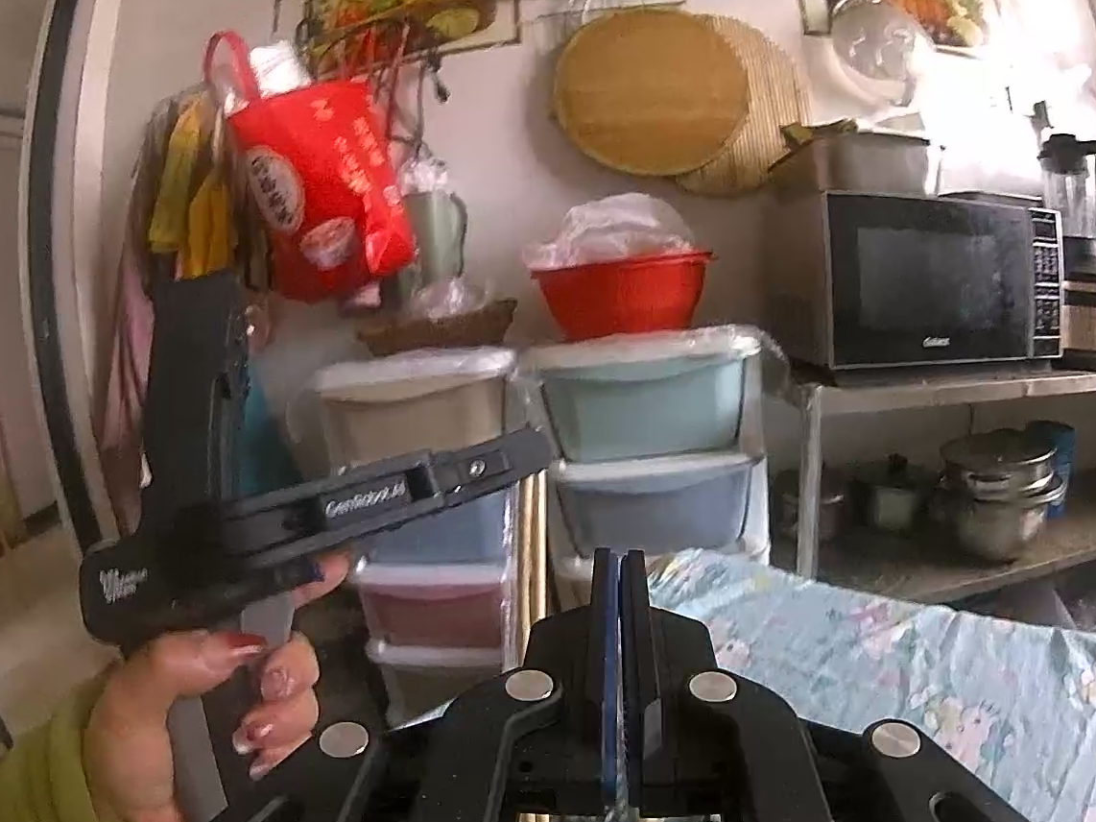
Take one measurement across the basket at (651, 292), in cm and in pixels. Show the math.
Actual size: about 22.7 cm
Edge pixels: (550, 307), (702, 288)
Size in the image = sqrt((702 - 550)^2 + (307 - 288)^2) = 153 px
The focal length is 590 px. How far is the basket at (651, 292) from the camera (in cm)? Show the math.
Distance = focal length * actual size / size in the image = 590 * 22.7 / 153 = 87.5 cm
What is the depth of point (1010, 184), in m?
1.057
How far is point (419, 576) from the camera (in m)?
0.889
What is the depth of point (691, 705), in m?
0.078
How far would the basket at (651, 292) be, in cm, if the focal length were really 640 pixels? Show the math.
Distance = focal length * actual size / size in the image = 640 * 22.7 / 153 = 95.0 cm
